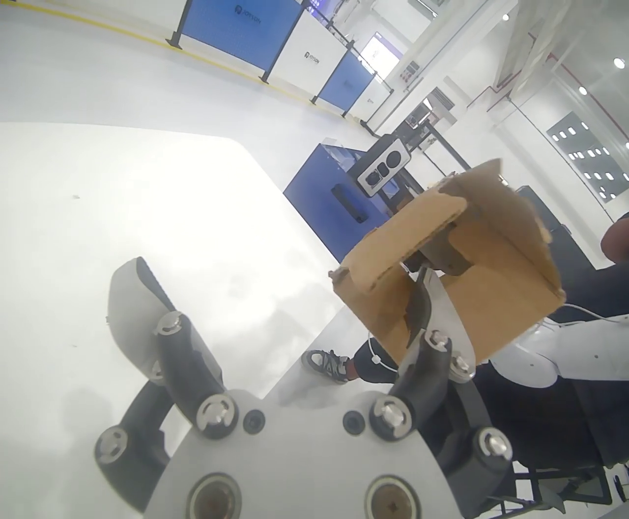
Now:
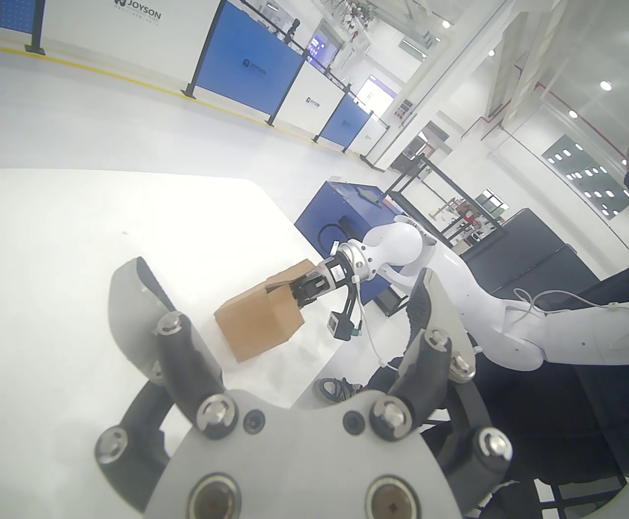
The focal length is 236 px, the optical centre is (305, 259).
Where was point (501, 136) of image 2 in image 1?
[508, 108]
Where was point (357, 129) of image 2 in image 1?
[359, 91]
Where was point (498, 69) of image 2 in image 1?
[511, 35]
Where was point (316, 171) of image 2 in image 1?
[311, 134]
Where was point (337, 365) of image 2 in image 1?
[325, 335]
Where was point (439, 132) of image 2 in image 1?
[445, 100]
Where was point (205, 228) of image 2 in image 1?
[177, 193]
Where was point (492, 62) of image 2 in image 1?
[505, 27]
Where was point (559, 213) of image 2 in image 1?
[558, 193]
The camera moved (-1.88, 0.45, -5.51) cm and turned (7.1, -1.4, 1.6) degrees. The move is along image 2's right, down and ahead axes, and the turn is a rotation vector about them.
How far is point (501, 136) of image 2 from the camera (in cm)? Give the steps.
In image 1: (508, 108)
Lens distortion: too large to triangulate
Depth ≈ 547.6 cm
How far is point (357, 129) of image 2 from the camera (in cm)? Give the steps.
In image 1: (359, 91)
Lens distortion: small
Corrected for the turn = (359, 91) rotated by (-7.1, 1.4, -1.6) degrees = (357, 130)
Shift in y = 130 - 129 = 1 px, too small to triangulate
Depth ≈ 502.2 cm
